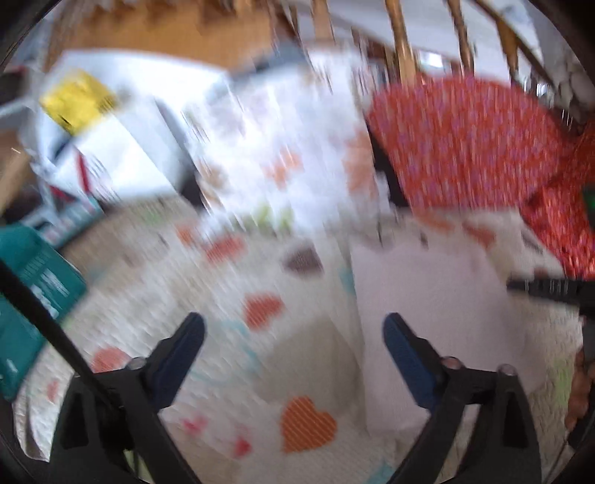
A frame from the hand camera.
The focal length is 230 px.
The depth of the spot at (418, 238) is 0.389 metres.
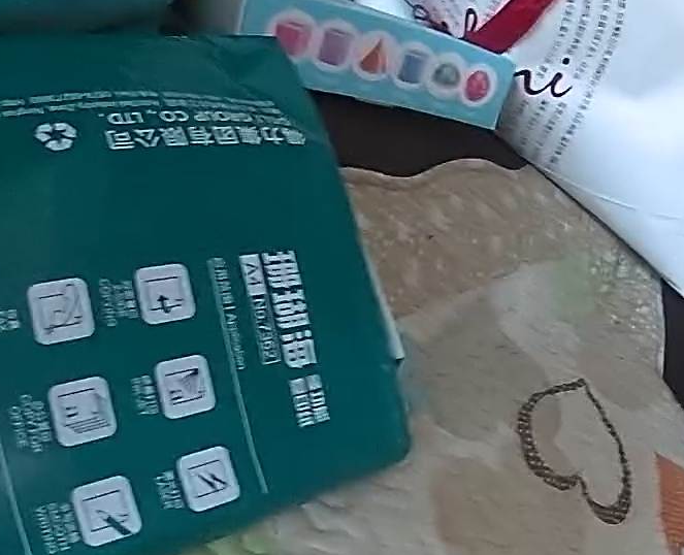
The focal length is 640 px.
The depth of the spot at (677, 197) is 0.479 metres.
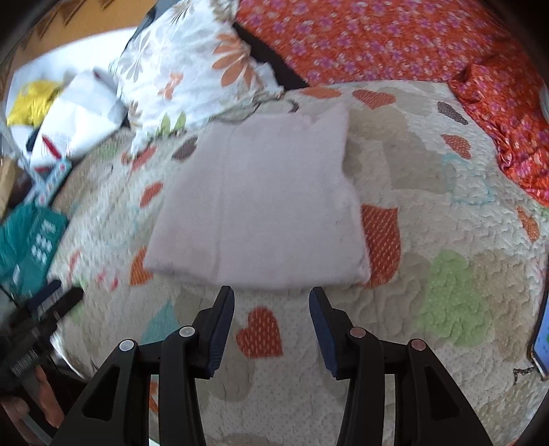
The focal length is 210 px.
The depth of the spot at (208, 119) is 0.417 metres.
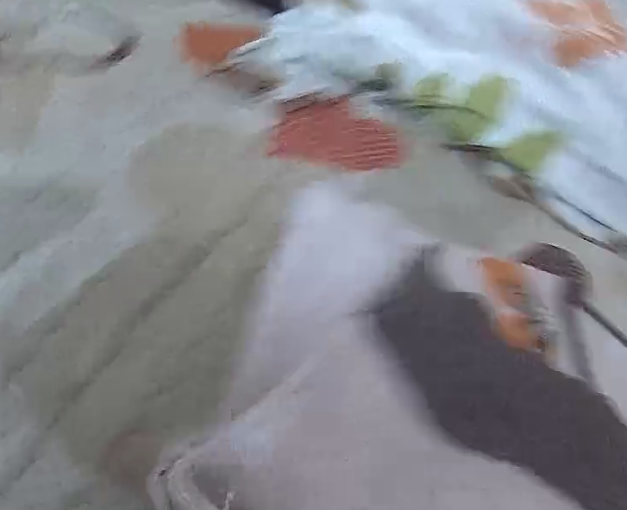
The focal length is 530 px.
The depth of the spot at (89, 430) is 0.148 metres.
